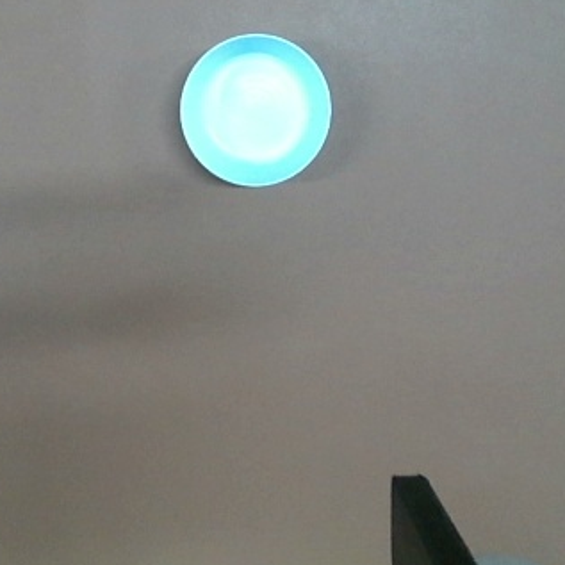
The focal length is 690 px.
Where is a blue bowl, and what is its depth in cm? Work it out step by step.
Location: (255, 111)
Opposite edges: (179, 110), (332, 110)
Size in the image = 332 - 179 = 153 px
Actual size ≈ 12.5 cm
Distance from the camera = focal length × actual size / size in the image = 690 × 12.5 / 153 = 56.4 cm
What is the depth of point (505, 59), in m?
0.574
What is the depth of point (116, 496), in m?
0.674
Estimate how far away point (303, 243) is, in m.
0.614
